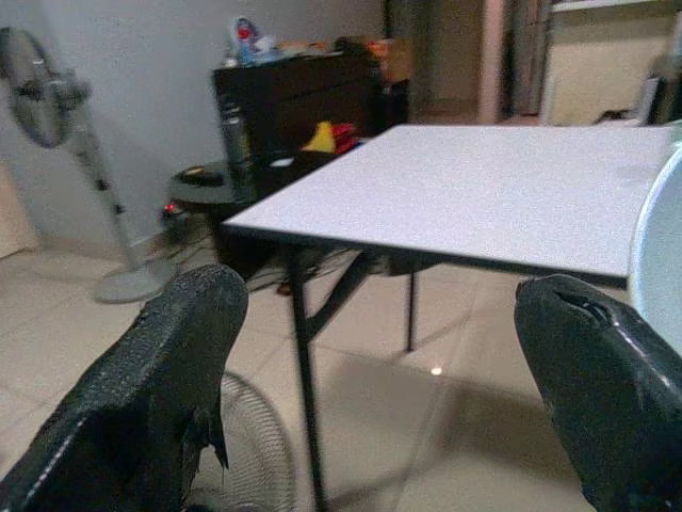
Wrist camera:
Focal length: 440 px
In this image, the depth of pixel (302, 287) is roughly 662 millimeters.
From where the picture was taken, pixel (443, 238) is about 505 millimeters away.
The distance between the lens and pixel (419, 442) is 1008 millimeters.
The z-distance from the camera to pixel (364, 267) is 772 millimeters.
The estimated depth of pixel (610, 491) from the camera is 70 millimeters.
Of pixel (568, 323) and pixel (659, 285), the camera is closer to pixel (568, 323).
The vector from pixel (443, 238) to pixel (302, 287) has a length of 247 millimeters.
